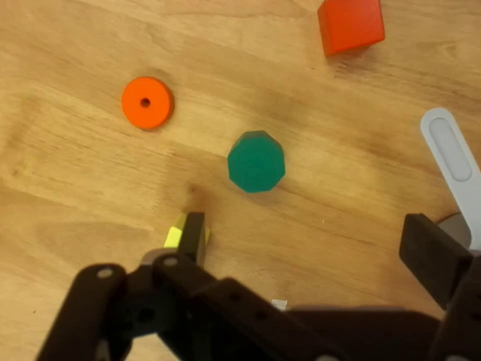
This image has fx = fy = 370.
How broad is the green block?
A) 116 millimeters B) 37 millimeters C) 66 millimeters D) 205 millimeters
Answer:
B
